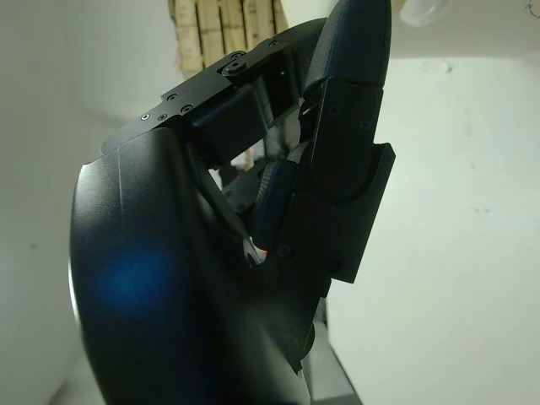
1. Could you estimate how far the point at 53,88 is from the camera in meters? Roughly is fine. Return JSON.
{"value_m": 2.5}
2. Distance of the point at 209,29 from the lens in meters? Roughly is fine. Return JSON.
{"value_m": 3.3}
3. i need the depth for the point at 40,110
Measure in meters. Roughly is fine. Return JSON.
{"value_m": 2.4}
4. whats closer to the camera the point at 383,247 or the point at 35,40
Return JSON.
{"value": "point at 383,247"}
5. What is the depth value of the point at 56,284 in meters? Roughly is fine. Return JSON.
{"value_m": 2.6}
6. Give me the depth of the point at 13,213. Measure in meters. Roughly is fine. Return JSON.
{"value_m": 2.4}
